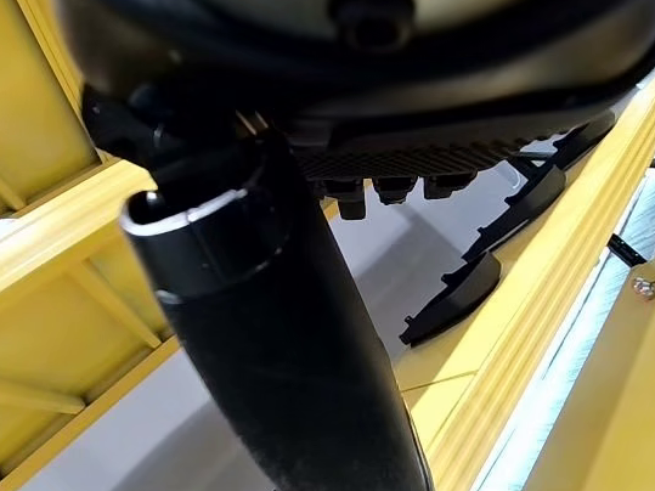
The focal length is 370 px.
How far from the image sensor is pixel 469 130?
0.060 metres

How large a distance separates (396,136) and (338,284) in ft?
0.089

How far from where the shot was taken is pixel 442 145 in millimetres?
68

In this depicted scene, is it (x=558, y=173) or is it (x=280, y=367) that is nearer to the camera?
(x=280, y=367)

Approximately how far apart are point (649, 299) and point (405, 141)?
102.5cm

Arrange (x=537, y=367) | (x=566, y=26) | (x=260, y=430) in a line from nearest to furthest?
(x=566, y=26)
(x=260, y=430)
(x=537, y=367)

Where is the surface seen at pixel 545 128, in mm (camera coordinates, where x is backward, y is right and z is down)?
(-59, 35, -19)

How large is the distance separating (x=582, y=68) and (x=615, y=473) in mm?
739

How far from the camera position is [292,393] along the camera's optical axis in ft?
0.211

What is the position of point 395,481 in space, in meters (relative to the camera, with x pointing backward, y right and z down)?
(-0.077, 0.015, 0.053)

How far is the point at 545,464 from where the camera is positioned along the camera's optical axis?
2.125 ft

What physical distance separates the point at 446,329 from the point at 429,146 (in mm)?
518

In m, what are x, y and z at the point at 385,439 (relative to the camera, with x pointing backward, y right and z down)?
(-0.073, 0.012, 0.041)

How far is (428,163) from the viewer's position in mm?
75

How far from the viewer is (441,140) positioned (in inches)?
2.56

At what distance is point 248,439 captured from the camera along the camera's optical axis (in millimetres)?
67

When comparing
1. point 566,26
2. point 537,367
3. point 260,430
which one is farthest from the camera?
point 537,367

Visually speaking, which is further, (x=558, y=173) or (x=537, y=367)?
(x=558, y=173)

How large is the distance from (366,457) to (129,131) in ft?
0.236

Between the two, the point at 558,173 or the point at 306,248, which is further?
the point at 558,173

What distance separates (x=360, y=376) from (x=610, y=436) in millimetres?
771

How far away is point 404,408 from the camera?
7.9 centimetres

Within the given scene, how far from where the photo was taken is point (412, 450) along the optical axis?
80 mm
